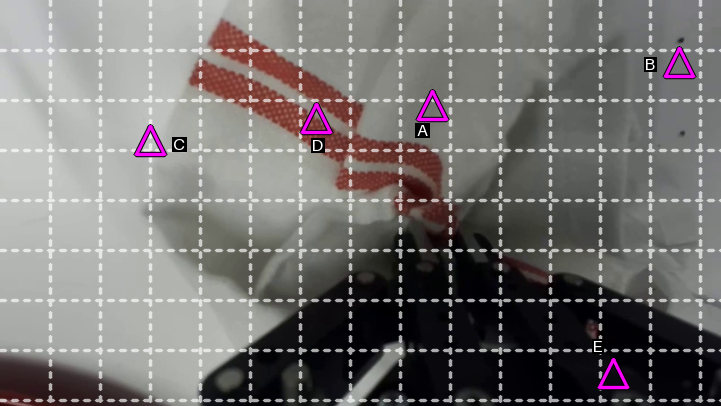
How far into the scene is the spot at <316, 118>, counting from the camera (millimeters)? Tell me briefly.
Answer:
It's about 146mm away.
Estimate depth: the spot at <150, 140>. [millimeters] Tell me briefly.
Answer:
Somewhere near 152mm.
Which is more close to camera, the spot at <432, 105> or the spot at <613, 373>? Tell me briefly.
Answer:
Going with the spot at <613, 373>.
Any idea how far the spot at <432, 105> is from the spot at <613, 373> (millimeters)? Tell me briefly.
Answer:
Somewhere around 96mm.
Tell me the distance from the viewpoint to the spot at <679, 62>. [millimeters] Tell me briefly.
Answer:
It's roughly 141mm from the lens.
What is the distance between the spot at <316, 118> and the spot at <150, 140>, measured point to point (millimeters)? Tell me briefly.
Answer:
Close to 62mm.
